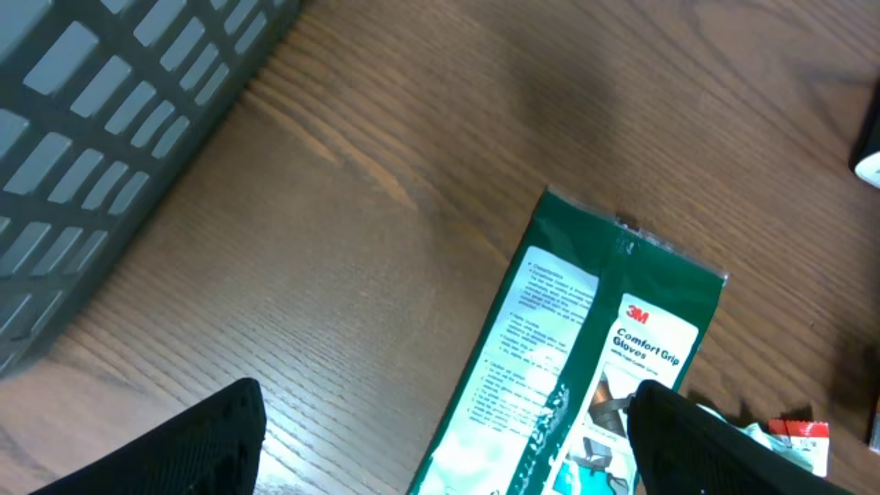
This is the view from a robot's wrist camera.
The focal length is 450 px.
Give me the depth of the green packet located at [602, 310].
(a) 29.0 cm
(b) 59.4 cm
(c) 14.2 cm
(d) 121.7 cm
(a) 29.0 cm
Looking at the image, is the green packet located at [602, 310] situated on the gripper's left or right?
(a) right
(b) left
(a) right
